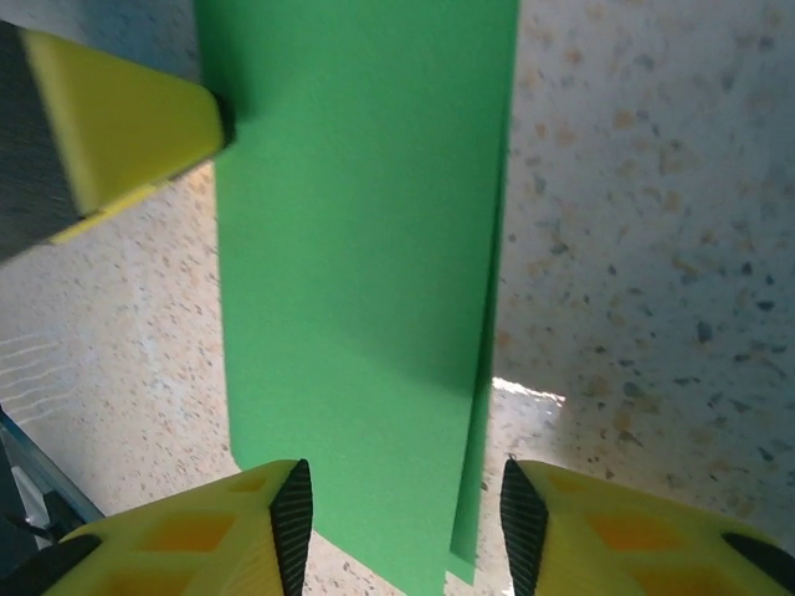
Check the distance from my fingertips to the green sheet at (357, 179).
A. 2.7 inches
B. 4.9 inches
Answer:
A. 2.7 inches
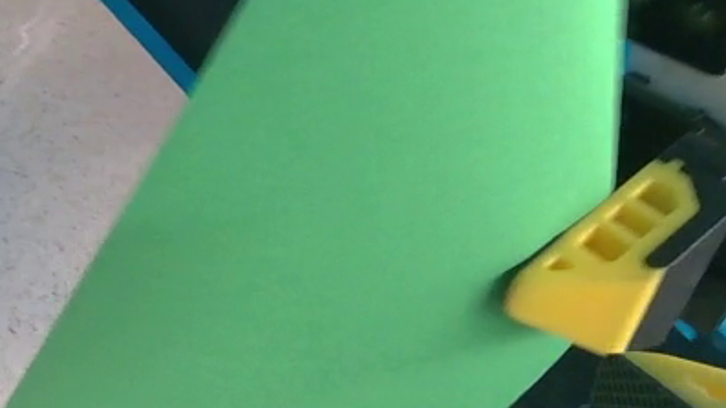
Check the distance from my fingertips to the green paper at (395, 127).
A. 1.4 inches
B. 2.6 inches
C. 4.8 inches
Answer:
B. 2.6 inches
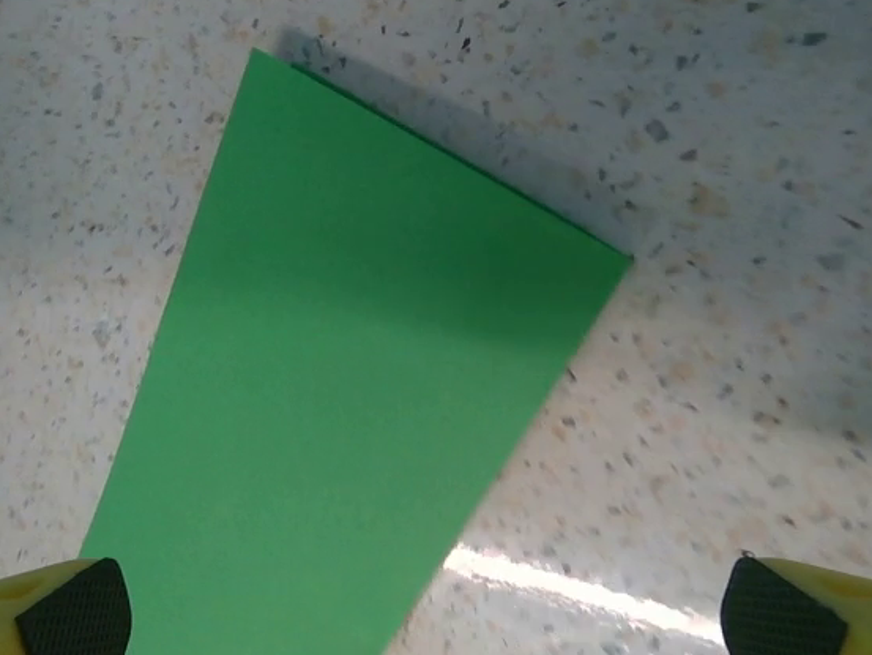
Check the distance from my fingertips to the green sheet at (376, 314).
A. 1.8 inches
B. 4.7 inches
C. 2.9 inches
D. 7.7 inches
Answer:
C. 2.9 inches
